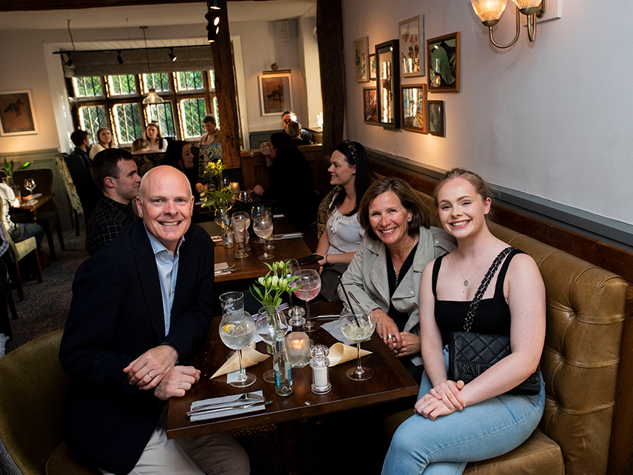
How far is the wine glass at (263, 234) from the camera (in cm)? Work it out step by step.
Edges: (263, 213), (272, 257)
Physical size ≈ 28.3 cm
Size in the image = √((272 - 263)² + (257 - 213)²) = 45 px
Focal length ≈ 510 px
Depth = focal length × physical size / size in the image = 510 × 28.3 / 45 = 320.7 cm
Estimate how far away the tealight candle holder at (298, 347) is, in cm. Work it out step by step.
Edges: (298, 331), (298, 367)
Physical size ≈ 12.1 cm
Size in the image = 367 - 331 = 36 px
Depth = focal length × physical size / size in the image = 510 × 12.1 / 36 = 171.4 cm
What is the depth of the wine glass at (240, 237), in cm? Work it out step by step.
Edges: (239, 211), (244, 257)
Physical size ≈ 29.3 cm
Size in the image = √((244 - 239)² + (257 - 211)²) = 46 px
Depth = focal length × physical size / size in the image = 510 × 29.3 / 46 = 324.8 cm
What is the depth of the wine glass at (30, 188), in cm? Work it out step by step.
Edges: (28, 178), (31, 205)
Physical size ≈ 35.1 cm
Size in the image = √((31 - 28)² + (205 - 178)²) = 27 px
Depth = focal length × physical size / size in the image = 510 × 35.1 / 27 = 663.0 cm
